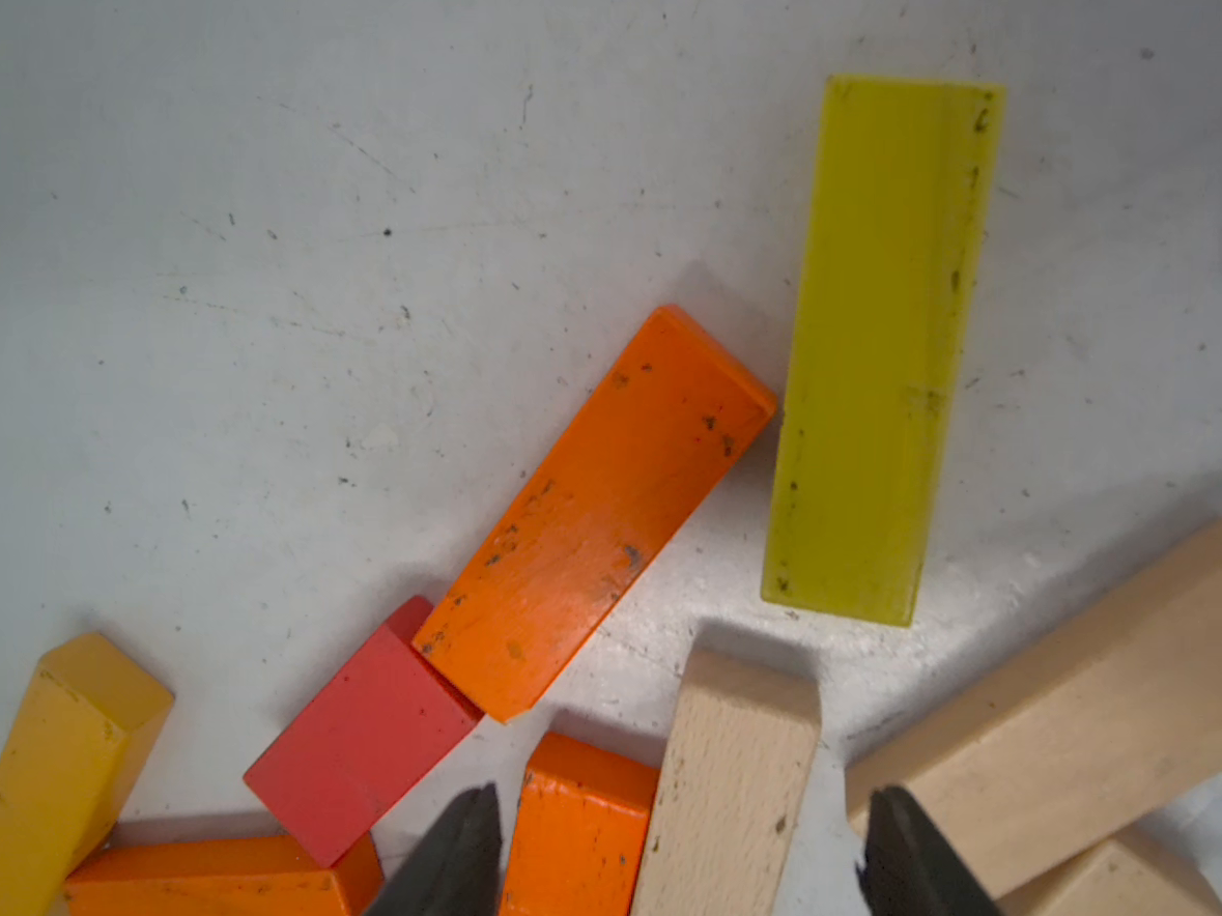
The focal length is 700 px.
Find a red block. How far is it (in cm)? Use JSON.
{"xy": [362, 735], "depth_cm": 15.7}
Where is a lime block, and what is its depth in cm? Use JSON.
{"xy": [885, 346], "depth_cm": 12.1}
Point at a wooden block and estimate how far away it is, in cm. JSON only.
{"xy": [729, 832], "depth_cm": 14.4}
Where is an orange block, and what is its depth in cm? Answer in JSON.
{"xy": [575, 872], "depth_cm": 15.3}
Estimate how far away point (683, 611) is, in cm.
15.2
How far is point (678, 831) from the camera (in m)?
0.15
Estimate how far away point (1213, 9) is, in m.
0.12
